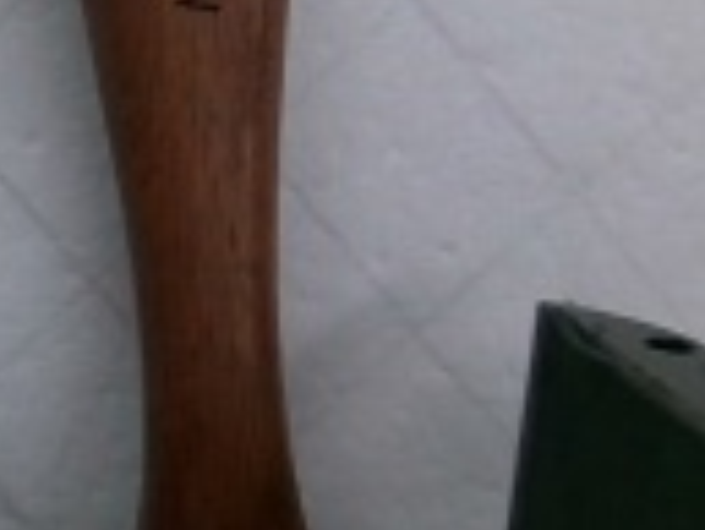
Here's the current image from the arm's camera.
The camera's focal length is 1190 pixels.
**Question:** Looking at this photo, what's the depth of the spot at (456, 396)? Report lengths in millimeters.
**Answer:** 116 mm

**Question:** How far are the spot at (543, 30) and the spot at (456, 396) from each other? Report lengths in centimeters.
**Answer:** 3.4 cm

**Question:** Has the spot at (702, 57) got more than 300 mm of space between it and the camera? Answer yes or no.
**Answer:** No

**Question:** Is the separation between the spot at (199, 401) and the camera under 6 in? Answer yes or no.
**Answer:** Yes

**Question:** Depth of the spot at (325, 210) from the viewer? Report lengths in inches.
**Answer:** 4.4 in

